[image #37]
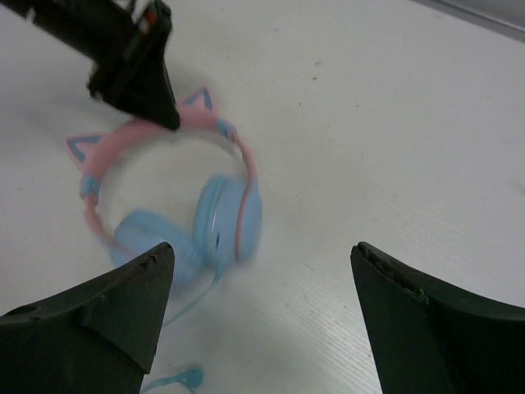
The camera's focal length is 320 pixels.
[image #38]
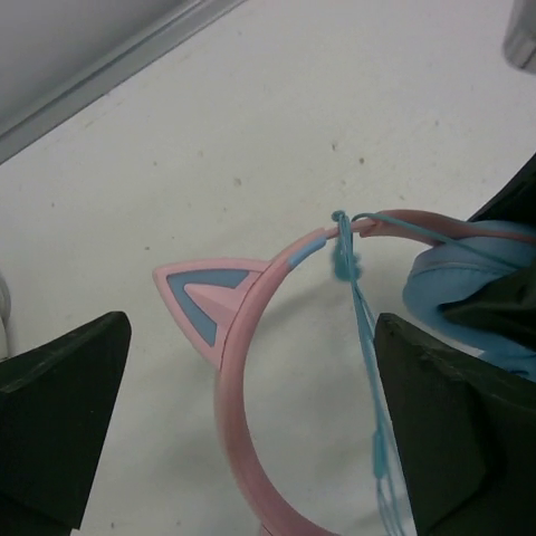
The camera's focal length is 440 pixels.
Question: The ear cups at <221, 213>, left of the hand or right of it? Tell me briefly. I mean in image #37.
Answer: Left, judging by the image.

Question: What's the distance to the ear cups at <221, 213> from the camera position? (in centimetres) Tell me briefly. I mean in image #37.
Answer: It's 28 centimeters away.

